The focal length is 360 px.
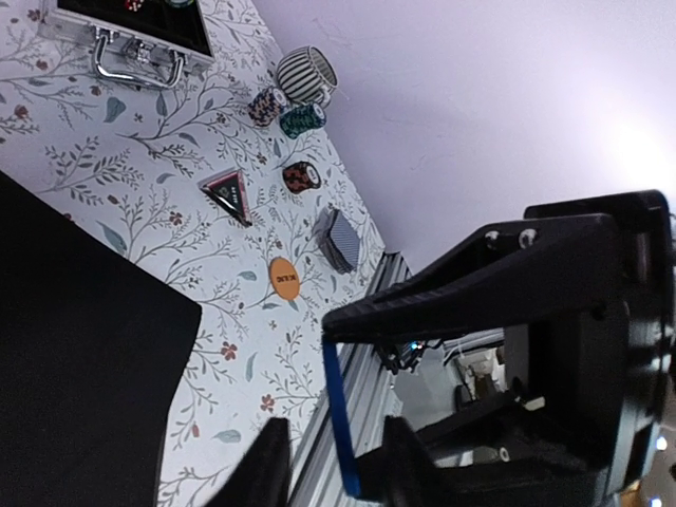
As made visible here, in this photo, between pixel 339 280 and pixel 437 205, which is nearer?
pixel 339 280

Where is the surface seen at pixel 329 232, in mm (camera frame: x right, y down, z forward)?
(-9, -23, 479)

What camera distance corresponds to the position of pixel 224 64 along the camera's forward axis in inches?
16.94

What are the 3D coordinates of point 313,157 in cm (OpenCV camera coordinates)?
(-3.6, -15.0, 57.4)

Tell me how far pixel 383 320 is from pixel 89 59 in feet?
1.10

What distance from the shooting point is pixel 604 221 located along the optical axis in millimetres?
69

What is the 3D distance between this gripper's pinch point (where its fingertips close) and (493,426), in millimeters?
66

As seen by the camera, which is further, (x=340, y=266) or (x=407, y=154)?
(x=407, y=154)

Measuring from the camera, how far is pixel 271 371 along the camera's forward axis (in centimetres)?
32.7

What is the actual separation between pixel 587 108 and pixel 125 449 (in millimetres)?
824

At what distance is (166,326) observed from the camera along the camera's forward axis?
22.8 centimetres

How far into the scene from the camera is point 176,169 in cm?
30.6

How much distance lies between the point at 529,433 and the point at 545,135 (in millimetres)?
667

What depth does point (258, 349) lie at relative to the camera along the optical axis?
12.69 inches

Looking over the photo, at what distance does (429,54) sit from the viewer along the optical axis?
23.57 inches

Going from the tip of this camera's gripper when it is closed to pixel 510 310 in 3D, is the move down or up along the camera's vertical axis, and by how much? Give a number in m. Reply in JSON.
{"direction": "up", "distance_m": 0.038}

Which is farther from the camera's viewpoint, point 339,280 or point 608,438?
point 339,280

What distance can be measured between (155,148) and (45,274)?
161 mm

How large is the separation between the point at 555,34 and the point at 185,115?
649mm

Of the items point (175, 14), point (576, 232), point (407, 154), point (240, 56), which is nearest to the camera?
point (576, 232)

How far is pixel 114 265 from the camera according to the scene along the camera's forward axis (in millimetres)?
210

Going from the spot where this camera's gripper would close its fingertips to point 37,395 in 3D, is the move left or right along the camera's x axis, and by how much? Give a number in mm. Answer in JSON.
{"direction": "left", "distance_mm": 166}

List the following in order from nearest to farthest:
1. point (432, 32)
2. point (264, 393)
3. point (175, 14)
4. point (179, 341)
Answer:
point (179, 341) → point (264, 393) → point (175, 14) → point (432, 32)

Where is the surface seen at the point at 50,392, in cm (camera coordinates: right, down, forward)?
(-16.2, 8.1, 14.9)

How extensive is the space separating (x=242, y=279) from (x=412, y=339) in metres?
0.28

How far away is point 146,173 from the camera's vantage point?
0.892 ft

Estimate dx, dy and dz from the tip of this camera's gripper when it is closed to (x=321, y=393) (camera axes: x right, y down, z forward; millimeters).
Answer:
(-16, 108, 287)
